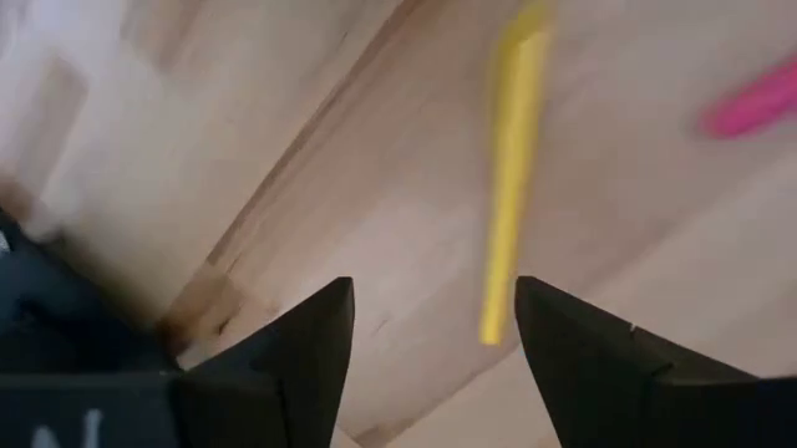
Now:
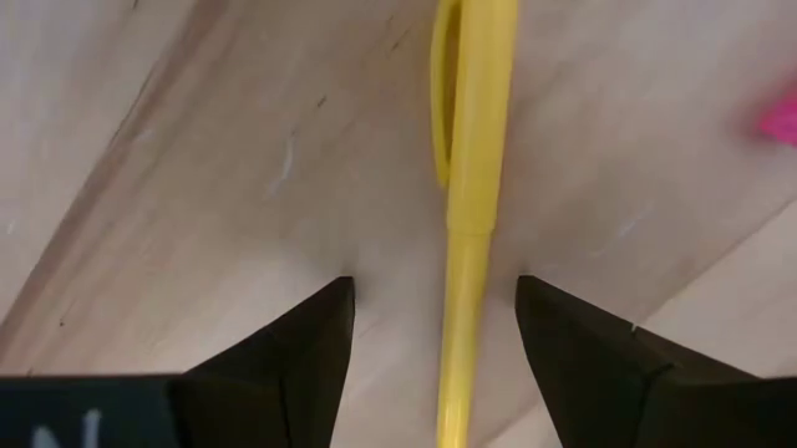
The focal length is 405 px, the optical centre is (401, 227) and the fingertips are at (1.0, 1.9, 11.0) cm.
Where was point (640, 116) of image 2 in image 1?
[626, 115]
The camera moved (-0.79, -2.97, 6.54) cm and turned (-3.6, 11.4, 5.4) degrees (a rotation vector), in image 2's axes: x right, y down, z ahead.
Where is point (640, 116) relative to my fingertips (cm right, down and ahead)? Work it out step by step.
In image 1: (626, 115)
Lens distortion: small
Without the rotation = (626, 115) rotated by (3.6, -11.4, -5.4) degrees = (522, 82)
Parallax in x = 522 - 640 = -118 px
Pixels from centre = 522 - 401 = 121 px
Depth = (focal length * move right - pixels from centre * move ahead) / parallax = (405 * (-0.79) - 121 * 6.54) / (-118) = (-319.95 - 791.34) / (-118) = -1111.29 / (-118) = 9.4 cm
Right of the camera = (x - centre x) * depth / focal length = (640 - 401) * 9.4 / 405 = 5.5 cm
Down from the camera = (y - centre y) * depth / focal length = (116 - 227) * 9.4 / 405 = -2.6 cm
From the fingertips = (right, down, depth) - fingertips = (5.5, -2.6, 9.4) - (1.0, 1.9, 11.0) = (4.5, -4.5, -1.6) cm
Would closing now pinch that exact spot? no
